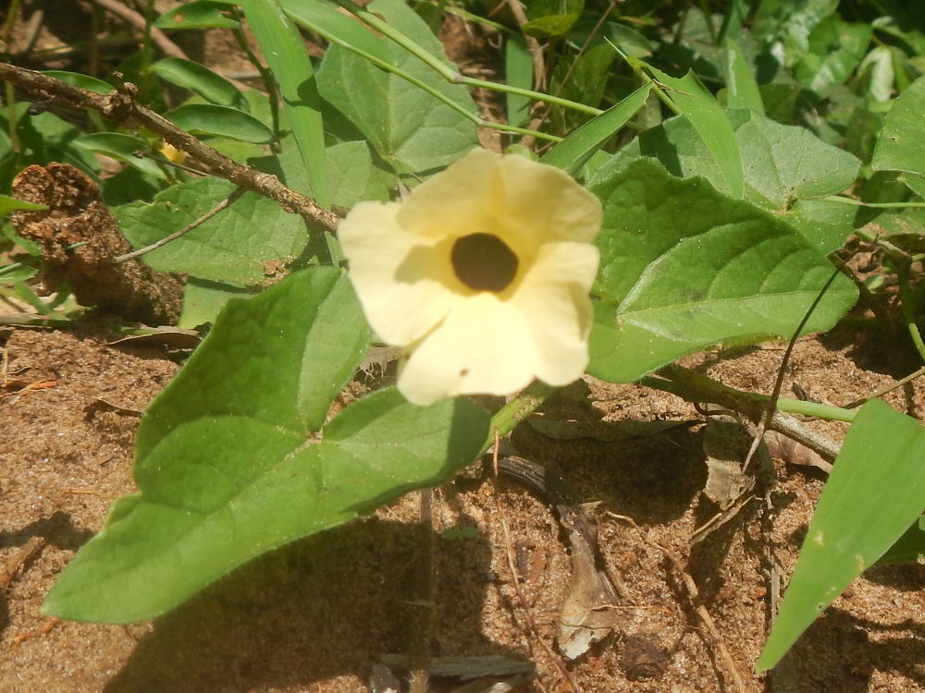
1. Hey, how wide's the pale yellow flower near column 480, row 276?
1.3 inches
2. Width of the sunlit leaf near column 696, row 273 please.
1.2 inches
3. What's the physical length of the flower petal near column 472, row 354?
0.8 inches
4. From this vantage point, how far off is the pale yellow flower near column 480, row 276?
7.4 inches
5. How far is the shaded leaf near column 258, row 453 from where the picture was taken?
7.8 inches
